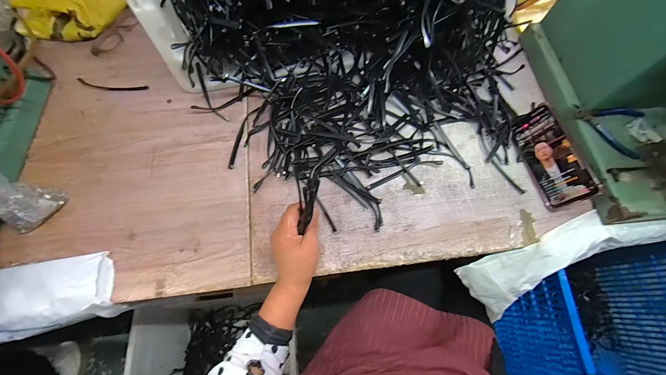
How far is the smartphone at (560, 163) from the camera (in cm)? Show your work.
Edge pixels: (526, 113), (575, 201)
Physical span across the view ~ 16.4 cm
Apparent span = sqrt((575 - 526)**2 + (201 - 113)**2) = 101 px
Focal length ~ 280 px
Depth = focal length * physical span / apparent span = 280 * 16.4 / 101 = 45.5 cm
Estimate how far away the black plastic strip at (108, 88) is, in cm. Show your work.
Edge pixels: (76, 79), (149, 88)
Physical span across the view ~ 13.7 cm
Apparent span = sqrt((149 - 76)**2 + (88 - 79)**2) = 74 px
Depth = focal length * physical span / apparent span = 280 * 13.7 / 74 = 51.8 cm
